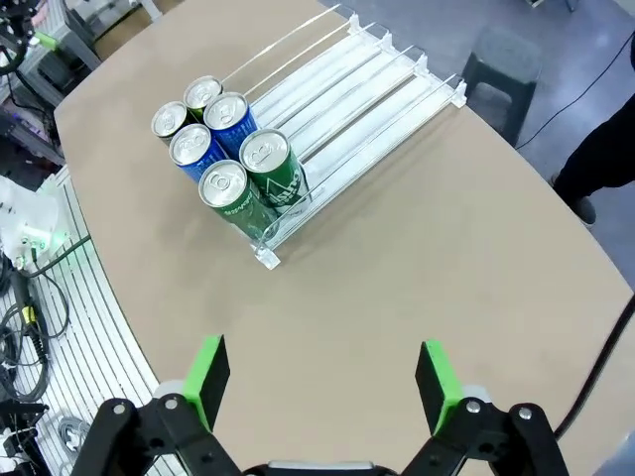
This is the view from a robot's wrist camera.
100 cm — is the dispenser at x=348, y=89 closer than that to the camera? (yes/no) Yes
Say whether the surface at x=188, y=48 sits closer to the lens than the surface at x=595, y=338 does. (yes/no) No
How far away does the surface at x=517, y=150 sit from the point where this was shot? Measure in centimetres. 137.0
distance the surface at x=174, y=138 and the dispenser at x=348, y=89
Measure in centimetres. 27.8
